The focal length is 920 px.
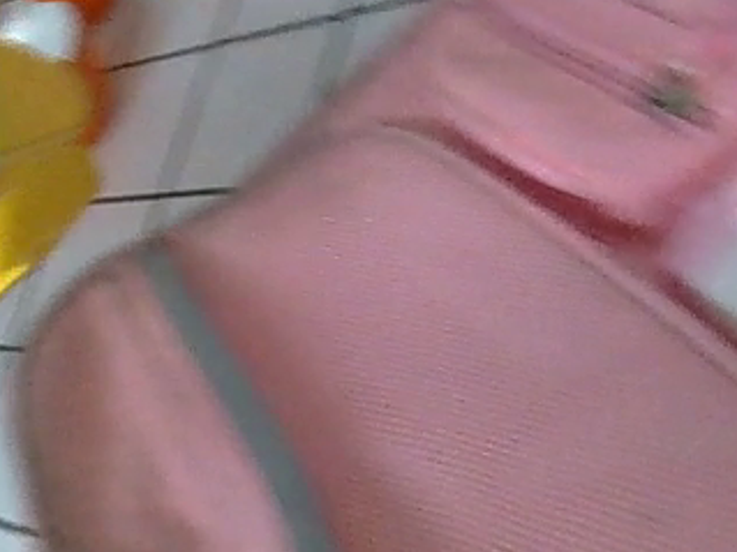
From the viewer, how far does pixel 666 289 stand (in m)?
0.223

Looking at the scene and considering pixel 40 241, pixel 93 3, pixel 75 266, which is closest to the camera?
pixel 40 241

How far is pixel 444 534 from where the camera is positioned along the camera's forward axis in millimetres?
225

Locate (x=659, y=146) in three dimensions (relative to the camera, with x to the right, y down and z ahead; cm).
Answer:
(7.3, -3.2, 24.0)

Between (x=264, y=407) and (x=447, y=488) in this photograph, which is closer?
(x=447, y=488)

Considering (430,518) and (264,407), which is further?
(264,407)

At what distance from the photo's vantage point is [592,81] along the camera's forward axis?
0.868ft

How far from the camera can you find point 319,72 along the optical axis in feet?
1.580

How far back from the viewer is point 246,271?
30.4 cm

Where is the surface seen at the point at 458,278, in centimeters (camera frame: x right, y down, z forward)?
(2.5, 0.1, 25.6)

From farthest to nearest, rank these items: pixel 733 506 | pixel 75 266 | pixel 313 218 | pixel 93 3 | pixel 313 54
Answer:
pixel 93 3 → pixel 75 266 → pixel 313 54 → pixel 313 218 → pixel 733 506

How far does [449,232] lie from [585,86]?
55mm

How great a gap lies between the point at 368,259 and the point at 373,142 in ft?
0.148

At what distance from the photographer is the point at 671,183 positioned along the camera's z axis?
232mm

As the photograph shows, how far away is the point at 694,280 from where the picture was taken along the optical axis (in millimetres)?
220

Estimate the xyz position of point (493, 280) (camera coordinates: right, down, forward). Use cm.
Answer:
(3.3, 0.2, 24.9)

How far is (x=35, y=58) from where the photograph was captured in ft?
0.705

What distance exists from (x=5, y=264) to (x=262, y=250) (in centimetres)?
8.2

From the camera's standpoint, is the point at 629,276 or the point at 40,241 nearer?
the point at 629,276

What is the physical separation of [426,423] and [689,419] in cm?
6.8

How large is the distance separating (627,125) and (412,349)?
0.081 meters

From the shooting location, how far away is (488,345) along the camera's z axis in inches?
9.49

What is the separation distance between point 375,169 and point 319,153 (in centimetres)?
2.9
